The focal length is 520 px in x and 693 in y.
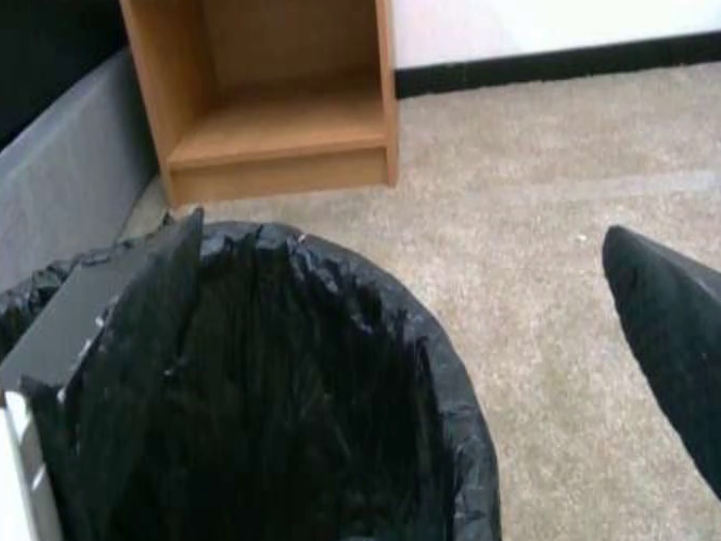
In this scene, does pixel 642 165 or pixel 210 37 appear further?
pixel 210 37

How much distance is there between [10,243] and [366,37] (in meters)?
0.704

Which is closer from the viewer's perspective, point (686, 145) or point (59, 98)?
point (59, 98)

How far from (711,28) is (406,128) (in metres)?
0.642

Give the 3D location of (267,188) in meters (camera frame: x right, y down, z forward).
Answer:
(-0.158, -0.106, 0.884)

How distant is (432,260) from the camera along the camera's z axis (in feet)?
2.323

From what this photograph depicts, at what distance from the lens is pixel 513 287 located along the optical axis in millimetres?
649

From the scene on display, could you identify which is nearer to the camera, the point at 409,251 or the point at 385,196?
the point at 409,251

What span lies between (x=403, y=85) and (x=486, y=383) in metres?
0.684

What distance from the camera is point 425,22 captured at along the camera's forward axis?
3.466 feet

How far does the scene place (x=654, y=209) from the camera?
0.726 metres

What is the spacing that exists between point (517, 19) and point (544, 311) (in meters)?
0.609

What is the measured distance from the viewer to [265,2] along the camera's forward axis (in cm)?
104.0

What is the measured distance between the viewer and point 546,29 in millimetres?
1047

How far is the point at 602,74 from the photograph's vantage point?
3.539 feet

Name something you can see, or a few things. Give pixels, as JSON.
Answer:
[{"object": "trash bin", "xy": [299, 392]}]

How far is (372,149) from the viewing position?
846mm

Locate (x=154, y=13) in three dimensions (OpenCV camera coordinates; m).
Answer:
(-0.337, -0.315, 0.833)
